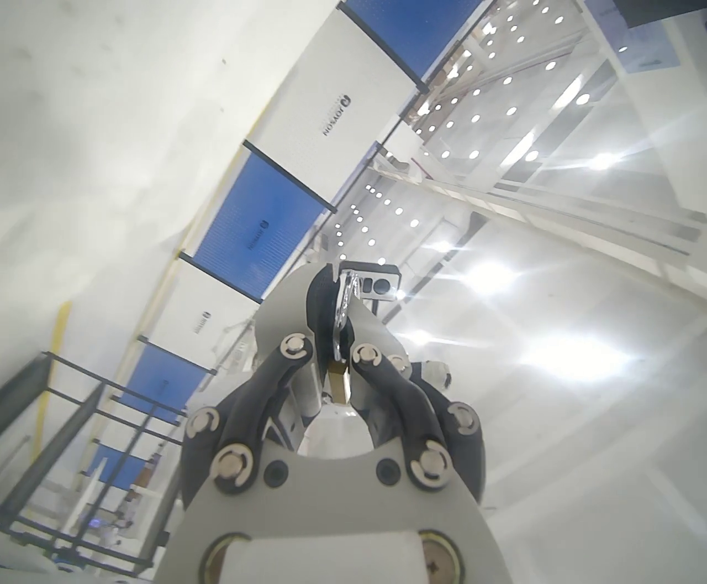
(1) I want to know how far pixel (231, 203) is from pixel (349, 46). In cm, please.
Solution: Just about 190.1 cm.
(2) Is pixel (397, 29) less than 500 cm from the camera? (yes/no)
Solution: yes
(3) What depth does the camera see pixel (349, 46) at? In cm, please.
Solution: 224.3 cm.
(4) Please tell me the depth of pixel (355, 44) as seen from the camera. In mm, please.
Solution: It's about 2234 mm away.
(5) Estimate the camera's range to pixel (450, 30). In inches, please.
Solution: 86.6 in from the camera.
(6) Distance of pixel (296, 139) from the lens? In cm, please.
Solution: Somewhere near 260.7 cm.
